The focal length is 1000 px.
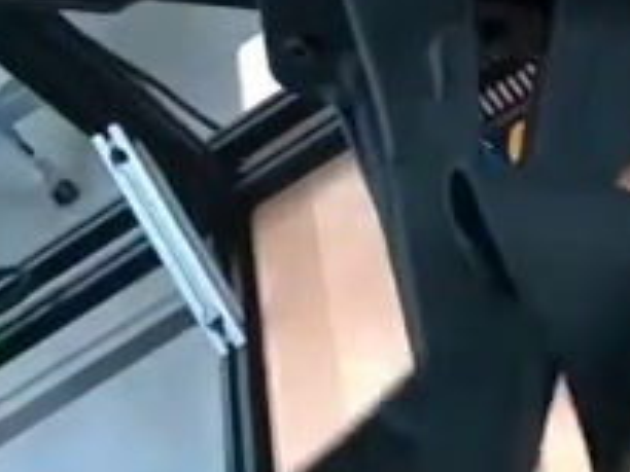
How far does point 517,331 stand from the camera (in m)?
0.090

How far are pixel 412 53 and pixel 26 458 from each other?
2204 mm

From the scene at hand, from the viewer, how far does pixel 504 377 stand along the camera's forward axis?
0.264ft

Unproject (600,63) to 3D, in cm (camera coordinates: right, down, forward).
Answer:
(4.0, -2.4, 13.4)

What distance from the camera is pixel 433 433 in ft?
0.237

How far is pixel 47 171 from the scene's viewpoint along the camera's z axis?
2.827 m

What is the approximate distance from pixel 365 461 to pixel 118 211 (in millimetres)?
699

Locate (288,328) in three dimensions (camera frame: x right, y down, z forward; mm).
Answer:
(-12, 54, 613)

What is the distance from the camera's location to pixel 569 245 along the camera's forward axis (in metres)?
0.118

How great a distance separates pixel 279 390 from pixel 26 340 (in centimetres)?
25.6

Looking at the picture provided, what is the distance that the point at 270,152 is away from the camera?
0.696m

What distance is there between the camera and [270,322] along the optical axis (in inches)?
24.68

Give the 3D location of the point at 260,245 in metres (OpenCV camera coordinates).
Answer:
(-0.032, 0.005, 0.677)

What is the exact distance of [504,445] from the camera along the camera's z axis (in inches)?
2.79

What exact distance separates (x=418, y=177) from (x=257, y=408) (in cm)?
47.5

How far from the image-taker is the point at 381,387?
1.771 feet

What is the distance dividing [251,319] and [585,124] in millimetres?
517
